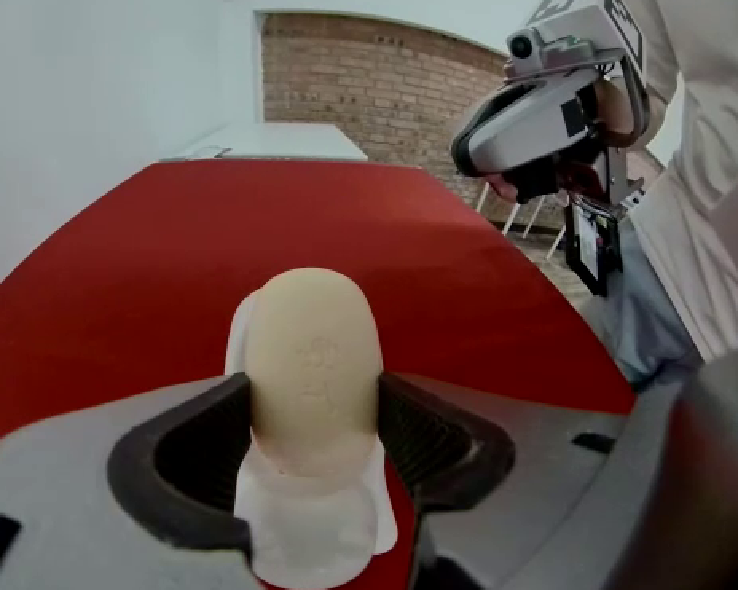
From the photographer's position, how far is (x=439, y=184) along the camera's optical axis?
0.577 meters

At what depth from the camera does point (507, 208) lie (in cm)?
227.3

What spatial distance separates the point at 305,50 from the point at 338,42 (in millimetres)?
231

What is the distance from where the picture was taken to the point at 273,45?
962 mm

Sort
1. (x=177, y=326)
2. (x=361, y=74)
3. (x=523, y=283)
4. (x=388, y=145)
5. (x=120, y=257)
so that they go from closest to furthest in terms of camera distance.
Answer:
(x=177, y=326), (x=120, y=257), (x=523, y=283), (x=361, y=74), (x=388, y=145)

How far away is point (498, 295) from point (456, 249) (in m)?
0.094

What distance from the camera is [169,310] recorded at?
18.1cm

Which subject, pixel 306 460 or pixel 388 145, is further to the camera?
pixel 388 145

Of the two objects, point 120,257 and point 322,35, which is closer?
point 120,257

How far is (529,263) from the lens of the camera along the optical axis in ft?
1.189

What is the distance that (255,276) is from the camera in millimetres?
236

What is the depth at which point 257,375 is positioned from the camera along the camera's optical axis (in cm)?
8.4

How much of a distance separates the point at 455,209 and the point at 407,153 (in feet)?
5.257

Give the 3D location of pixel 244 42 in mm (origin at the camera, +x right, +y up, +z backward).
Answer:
(-613, 1402, -773)

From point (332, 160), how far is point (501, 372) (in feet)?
2.189

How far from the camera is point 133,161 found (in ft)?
1.200

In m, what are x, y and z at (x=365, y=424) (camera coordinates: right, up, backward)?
(0.000, -0.052, -0.093)
